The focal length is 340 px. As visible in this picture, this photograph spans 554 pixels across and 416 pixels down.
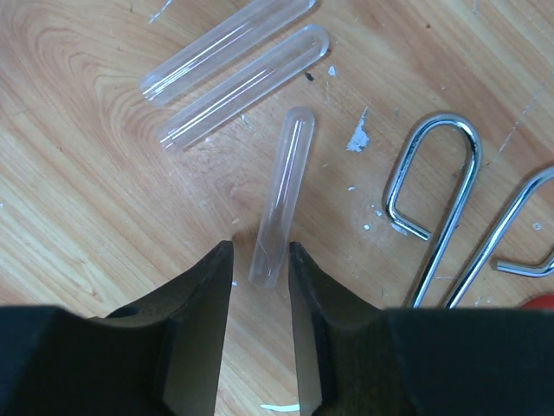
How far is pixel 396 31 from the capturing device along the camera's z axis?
0.411 ft

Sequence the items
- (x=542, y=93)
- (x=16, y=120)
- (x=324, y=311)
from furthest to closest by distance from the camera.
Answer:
(x=16, y=120) → (x=542, y=93) → (x=324, y=311)

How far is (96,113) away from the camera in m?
0.149

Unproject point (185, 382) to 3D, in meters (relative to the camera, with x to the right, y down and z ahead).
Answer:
(-0.018, 0.037, 0.069)

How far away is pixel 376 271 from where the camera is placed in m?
0.149

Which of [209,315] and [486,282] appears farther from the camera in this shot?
[486,282]

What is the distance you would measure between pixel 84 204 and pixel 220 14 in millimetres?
106

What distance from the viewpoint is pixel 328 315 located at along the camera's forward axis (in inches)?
2.74

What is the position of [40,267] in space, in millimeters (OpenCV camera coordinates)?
(-121, 32, 172)

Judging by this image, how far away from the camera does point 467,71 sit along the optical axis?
0.125 m

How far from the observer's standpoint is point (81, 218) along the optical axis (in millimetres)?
162

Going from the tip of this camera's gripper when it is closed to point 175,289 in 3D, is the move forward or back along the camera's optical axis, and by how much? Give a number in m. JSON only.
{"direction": "back", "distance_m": 0.058}

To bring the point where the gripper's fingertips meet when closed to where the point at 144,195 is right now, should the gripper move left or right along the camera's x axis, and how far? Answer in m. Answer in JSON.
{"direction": "left", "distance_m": 0.054}

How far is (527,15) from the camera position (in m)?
0.118

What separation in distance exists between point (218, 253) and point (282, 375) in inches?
3.34

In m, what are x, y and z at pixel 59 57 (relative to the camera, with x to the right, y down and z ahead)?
(-0.093, -0.064, 0.145)

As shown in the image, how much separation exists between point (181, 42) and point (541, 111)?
0.467 ft

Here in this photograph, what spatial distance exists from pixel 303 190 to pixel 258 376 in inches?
3.92

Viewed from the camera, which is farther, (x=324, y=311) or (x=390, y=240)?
(x=390, y=240)

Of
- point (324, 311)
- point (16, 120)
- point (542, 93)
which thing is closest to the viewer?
point (324, 311)

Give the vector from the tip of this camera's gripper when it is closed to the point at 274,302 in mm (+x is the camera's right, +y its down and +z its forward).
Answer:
(7, 26, 10)

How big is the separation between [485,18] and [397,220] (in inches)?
3.16

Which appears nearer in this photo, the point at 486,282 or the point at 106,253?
the point at 486,282

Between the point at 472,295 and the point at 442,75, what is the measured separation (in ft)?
0.305

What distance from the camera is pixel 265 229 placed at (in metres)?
0.151

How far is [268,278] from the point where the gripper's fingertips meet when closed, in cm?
1.7

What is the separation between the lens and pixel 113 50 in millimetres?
141
